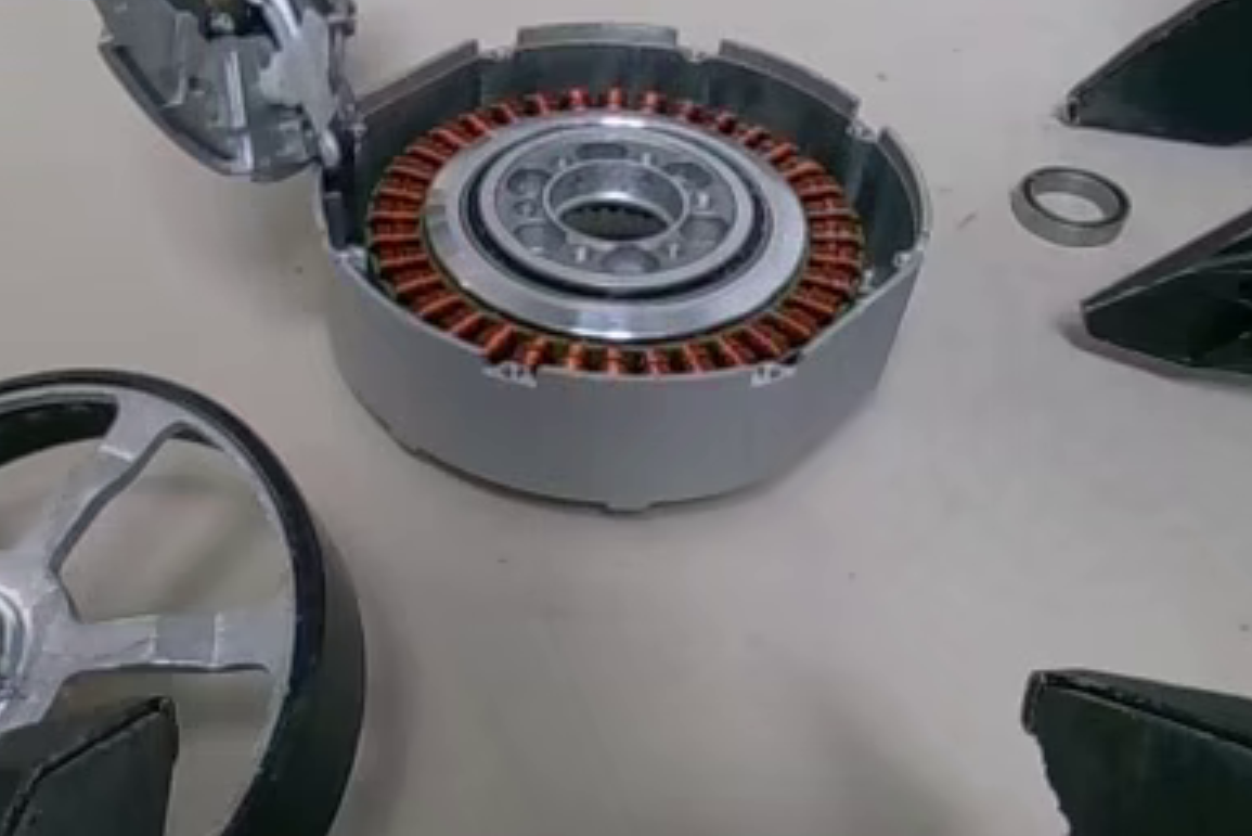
Does the round grey metal motor housing at (x=629, y=440) fit in 6 cm of space side to side? Reply YES or NO.
NO
If I'm looking through this camera, how far away is the round grey metal motor housing at (x=629, y=440)? Tell me briefly.
17.1 cm from the camera.
